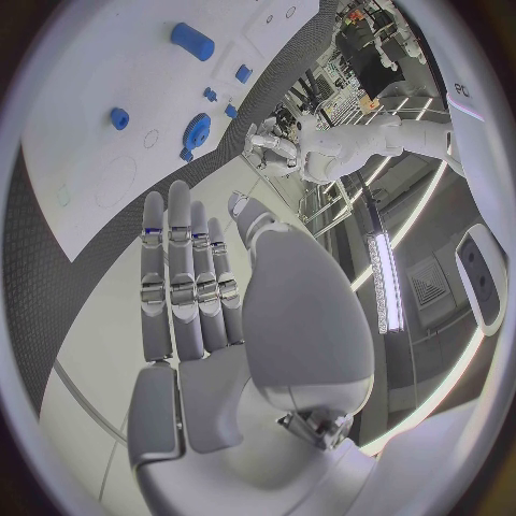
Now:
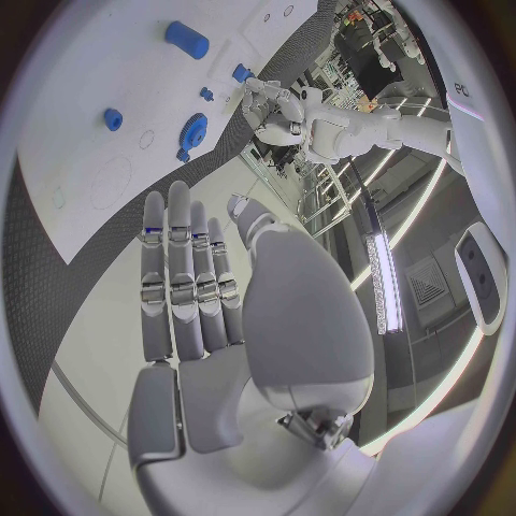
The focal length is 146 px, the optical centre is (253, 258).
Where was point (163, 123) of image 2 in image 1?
[168, 122]
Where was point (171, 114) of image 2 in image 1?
[175, 114]
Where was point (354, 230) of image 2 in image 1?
[355, 230]
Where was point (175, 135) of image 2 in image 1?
[179, 135]
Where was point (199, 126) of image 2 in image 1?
[202, 126]
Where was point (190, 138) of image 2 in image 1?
[194, 137]
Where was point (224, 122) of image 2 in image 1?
[226, 121]
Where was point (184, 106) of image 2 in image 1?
[188, 107]
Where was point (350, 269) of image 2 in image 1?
[352, 268]
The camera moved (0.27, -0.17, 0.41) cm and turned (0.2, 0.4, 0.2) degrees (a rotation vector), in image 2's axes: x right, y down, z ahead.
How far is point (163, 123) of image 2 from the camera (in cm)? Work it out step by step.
In image 1: (168, 122)
Lens distortion: too large to triangulate
Depth by eye ~ 14.5 cm
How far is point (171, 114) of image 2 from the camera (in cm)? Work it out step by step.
In image 1: (175, 114)
Lens distortion: too large to triangulate
Depth by eye ~ 14.5 cm
